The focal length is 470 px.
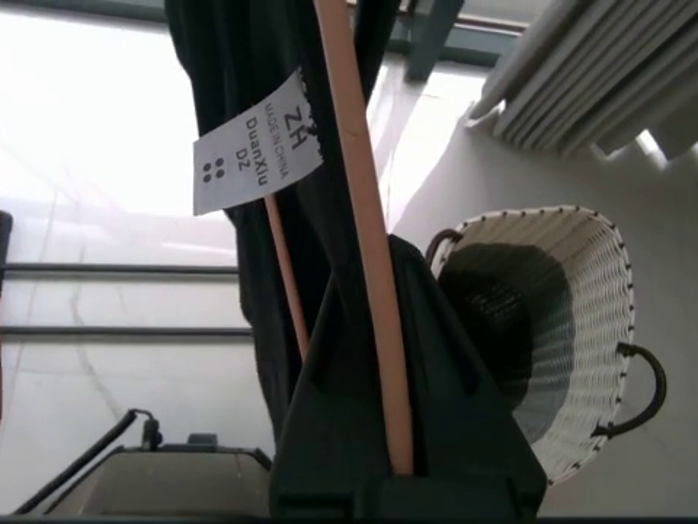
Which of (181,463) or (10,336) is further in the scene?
(10,336)

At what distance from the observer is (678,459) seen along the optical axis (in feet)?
3.758

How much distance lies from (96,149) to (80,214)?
0.522 feet

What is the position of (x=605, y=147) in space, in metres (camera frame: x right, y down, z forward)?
(0.669, -0.297, 1.234)

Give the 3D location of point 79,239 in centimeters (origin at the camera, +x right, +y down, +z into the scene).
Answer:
(-60.4, -5.1, 103.7)

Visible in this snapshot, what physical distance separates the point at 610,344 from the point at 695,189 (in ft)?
2.726

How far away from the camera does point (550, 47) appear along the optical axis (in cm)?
98.0

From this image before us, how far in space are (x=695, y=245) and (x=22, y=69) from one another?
1750 millimetres

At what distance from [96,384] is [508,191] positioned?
3.499ft

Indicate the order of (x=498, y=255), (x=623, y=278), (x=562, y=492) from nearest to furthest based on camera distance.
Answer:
(x=623, y=278)
(x=498, y=255)
(x=562, y=492)

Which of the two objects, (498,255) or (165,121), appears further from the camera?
(165,121)

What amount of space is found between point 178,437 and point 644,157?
1.374 meters

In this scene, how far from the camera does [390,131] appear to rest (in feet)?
3.880

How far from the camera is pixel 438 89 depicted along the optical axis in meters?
1.220

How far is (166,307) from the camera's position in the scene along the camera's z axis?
103.7cm

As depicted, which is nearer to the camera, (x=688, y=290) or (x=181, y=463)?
(x=181, y=463)

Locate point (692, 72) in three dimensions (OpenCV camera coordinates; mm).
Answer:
(695, -384, 958)

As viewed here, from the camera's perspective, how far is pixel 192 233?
1.072m

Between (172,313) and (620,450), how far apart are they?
43.23 inches

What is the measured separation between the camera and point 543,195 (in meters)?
1.223

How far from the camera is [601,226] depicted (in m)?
0.777

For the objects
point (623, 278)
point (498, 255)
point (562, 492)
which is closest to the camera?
point (623, 278)

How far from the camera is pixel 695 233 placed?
1269 mm
